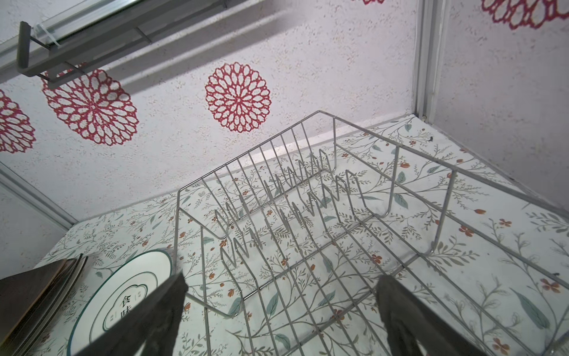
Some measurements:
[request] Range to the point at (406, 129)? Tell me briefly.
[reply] In camera coordinates, the point at (406, 129) has a depth of 47.8 centimeters.
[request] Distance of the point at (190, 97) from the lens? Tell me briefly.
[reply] From the lens, the point at (190, 97) is about 51.8 centimeters away.
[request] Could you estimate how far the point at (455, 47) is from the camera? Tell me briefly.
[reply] The range from the camera to the point at (455, 47) is 40.8 centimeters.
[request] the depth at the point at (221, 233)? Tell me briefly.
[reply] The point at (221, 233) is at a depth of 42.5 centimeters.
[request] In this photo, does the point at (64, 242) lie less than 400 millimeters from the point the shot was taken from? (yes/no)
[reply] no
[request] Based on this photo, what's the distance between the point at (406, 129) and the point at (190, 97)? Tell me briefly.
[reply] The point at (406, 129) and the point at (190, 97) are 54.5 centimeters apart.
